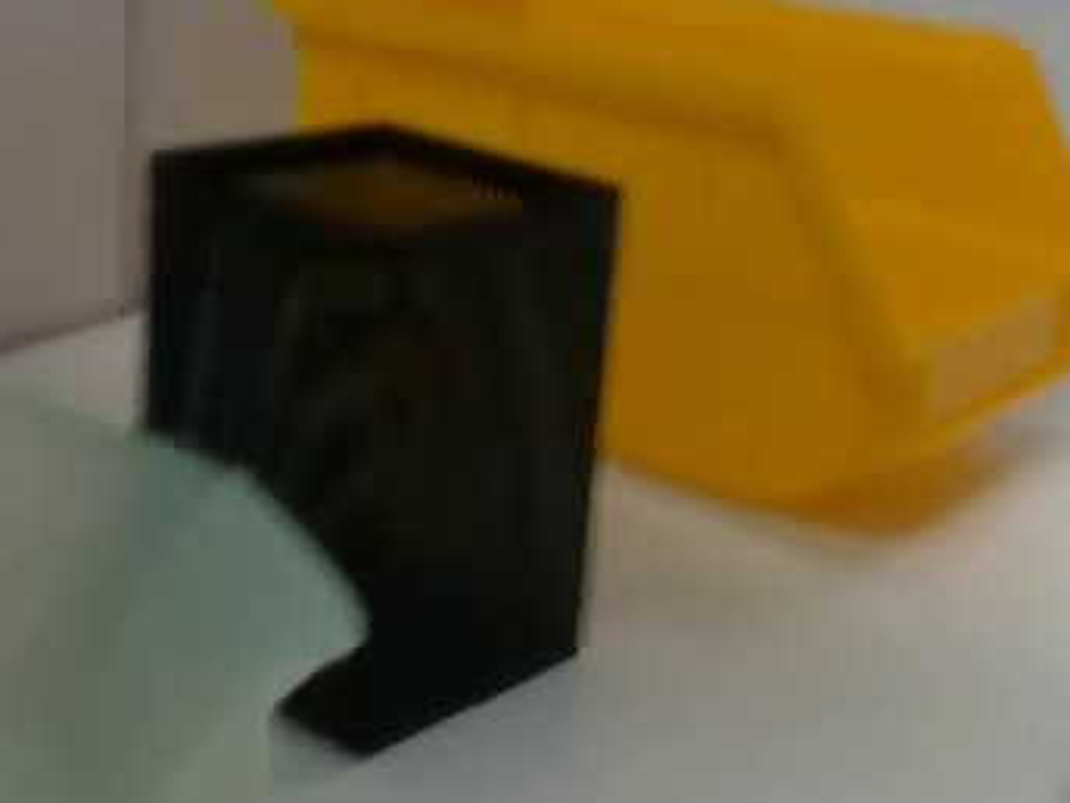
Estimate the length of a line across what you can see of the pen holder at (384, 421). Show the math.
Physical span ≈ 13.9 cm
Edges: (366, 755), (387, 129)
Span in the image = √((387 - 366)² + (755 - 129)²) = 626 px
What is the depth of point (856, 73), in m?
0.589
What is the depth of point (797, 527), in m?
0.495
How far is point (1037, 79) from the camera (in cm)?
55.9
